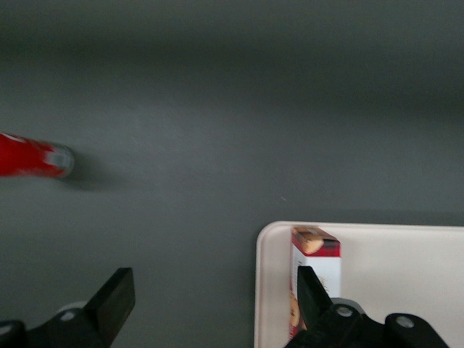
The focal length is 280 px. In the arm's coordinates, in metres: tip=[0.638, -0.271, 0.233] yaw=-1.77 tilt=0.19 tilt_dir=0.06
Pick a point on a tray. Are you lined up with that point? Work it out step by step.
Tray: at (400, 268)
Going straight down, the gripper lands at: (232, 217)
Gap right in the image ≈ 0.234 m
Gap up in the image ≈ -0.074 m
Image right, in the arm's axes = (cos(yaw), sin(yaw)) = (cos(-1.77), sin(-1.77)) = (-0.198, -0.980)
Image up, in the arm's axes = (-sin(yaw), cos(yaw)) = (0.980, -0.198)
Move = gap right · image right + gap up · image up = 0.234 · (-0.198, -0.980) + (-0.074) · (0.980, -0.198) = (-0.119, -0.215) m
New position = tip + move = (0.638, -0.271) + (-0.119, -0.215) = (0.519, -0.486) m
Length of the move = √((-0.119)² + (-0.215)²) = 0.246 m
Lined up (within 0.02 m)? 0.246 ≥ 0.02, so no
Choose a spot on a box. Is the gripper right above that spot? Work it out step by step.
Box: at (315, 248)
Going straight down, the gripper lands at: (232, 217)
Gap right in the image ≈ 0.095 m
Gap up in the image ≈ -0.025 m
Image right, in the arm's axes = (cos(yaw), sin(yaw)) = (cos(-1.77), sin(-1.77)) = (-0.198, -0.980)
Image up, in the arm's axes = (-sin(yaw), cos(yaw)) = (0.980, -0.198)
Move = gap right · image right + gap up · image up = 0.095 · (-0.198, -0.980) + (-0.025) · (0.980, -0.198) = (-0.043, -0.088) m
New position = tip + move = (0.638, -0.271) + (-0.043, -0.088) = (0.595, -0.359) m
Length of the move = √((-0.043)² + (-0.088)²) = 0.098 m
Lined up (within 0.02 m)? 0.098 ≥ 0.02, so no
